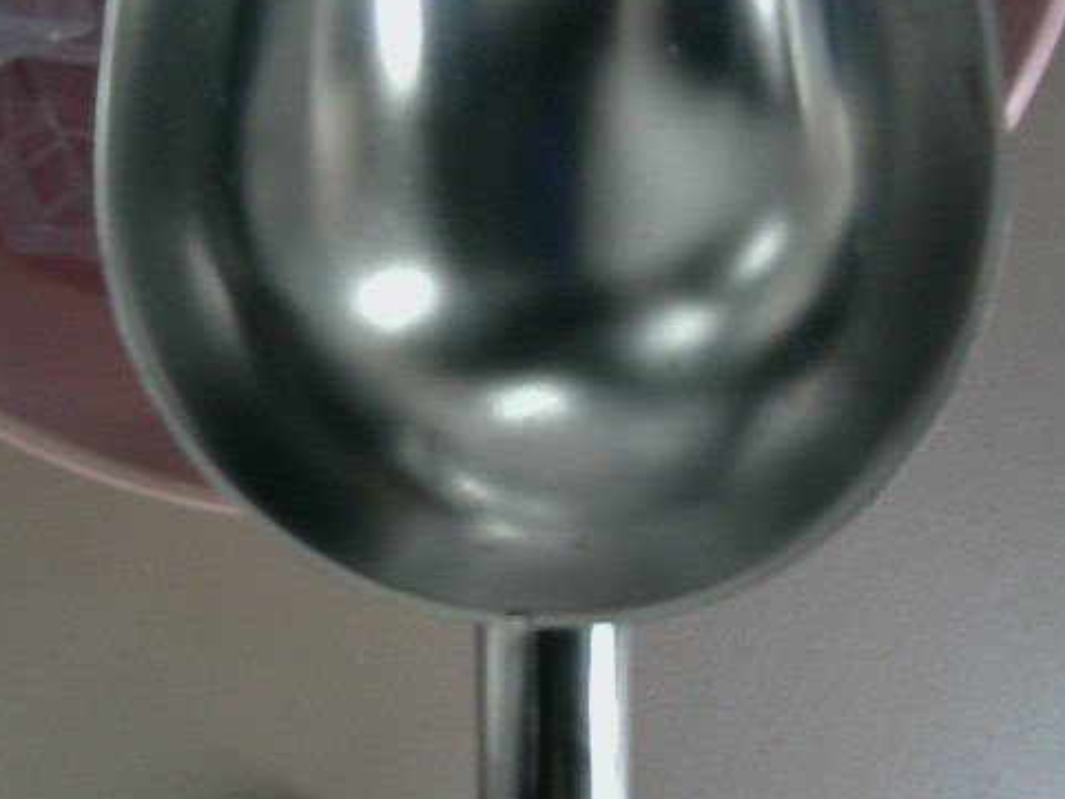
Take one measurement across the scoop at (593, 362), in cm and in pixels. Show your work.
Physical size ≈ 9.6 cm
Edges: (136, 362), (957, 362)
Size in pixels = 957 - 136 = 821 px
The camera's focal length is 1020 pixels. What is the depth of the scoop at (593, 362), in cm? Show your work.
Depth = focal length × physical size / size in pixels = 1020 × 9.6 / 821 = 11.9 cm
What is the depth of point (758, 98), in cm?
12.5
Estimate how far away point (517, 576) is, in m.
0.111
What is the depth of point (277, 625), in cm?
24.7
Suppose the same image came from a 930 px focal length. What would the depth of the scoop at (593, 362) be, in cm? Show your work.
Depth = focal length × physical size / size in pixels = 930 × 9.6 / 821 = 10.9 cm
